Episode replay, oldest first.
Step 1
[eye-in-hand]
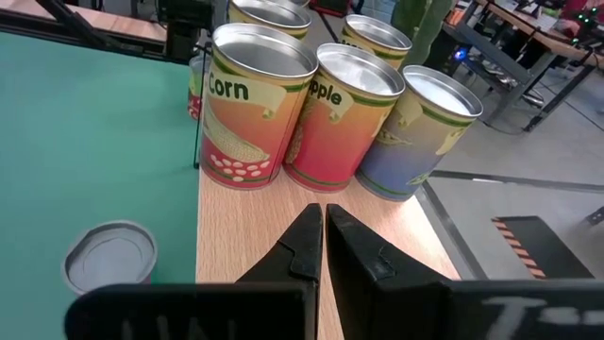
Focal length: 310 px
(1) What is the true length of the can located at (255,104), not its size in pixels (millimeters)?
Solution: 114 millimetres
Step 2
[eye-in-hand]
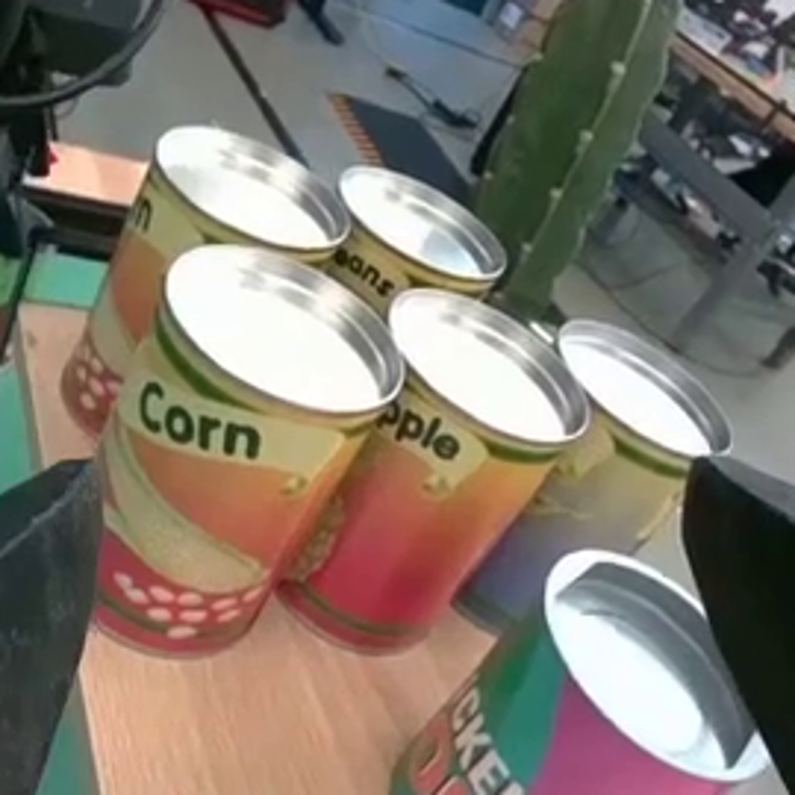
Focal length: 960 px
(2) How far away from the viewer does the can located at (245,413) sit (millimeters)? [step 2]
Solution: 228 millimetres
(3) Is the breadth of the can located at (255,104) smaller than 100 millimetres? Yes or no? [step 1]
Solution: Yes
